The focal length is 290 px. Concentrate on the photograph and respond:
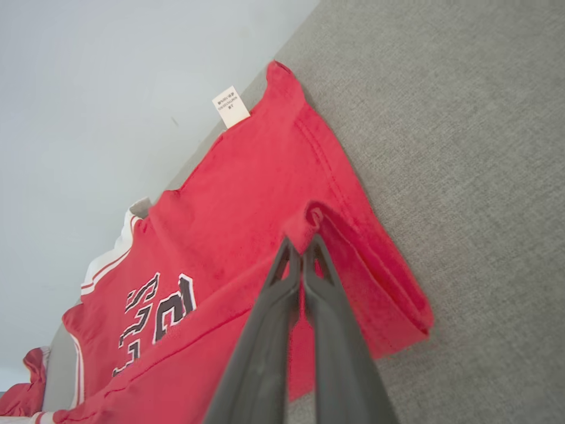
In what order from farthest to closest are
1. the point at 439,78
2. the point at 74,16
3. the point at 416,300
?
the point at 74,16, the point at 439,78, the point at 416,300

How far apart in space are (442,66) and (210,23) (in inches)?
15.08

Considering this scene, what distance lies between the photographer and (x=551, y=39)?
0.122m

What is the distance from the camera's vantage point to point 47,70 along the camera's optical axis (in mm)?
442

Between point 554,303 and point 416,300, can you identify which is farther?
point 416,300

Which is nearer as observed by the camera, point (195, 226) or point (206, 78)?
point (195, 226)

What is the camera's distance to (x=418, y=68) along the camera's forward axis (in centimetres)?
17.0

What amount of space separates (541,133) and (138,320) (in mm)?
340

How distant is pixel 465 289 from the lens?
0.110 m

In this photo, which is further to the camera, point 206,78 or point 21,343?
point 21,343

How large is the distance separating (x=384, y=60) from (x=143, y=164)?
497 mm

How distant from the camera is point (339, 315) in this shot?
6.9cm

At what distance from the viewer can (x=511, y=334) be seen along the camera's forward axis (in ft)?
0.310

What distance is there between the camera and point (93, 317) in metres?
0.370

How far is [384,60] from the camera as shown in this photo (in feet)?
0.632

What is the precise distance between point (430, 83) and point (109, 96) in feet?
1.591

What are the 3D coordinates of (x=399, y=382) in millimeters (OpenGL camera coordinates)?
(51, -74, -114)

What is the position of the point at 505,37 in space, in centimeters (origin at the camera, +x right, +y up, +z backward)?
(11.4, 9.0, -13.9)

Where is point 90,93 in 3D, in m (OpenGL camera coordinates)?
(-0.289, 0.179, -0.473)

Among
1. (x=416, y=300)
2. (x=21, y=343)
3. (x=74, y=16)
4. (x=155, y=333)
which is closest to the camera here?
(x=416, y=300)

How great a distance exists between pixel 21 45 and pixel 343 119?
47.4 centimetres

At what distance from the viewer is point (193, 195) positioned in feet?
0.991

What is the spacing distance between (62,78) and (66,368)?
423 millimetres
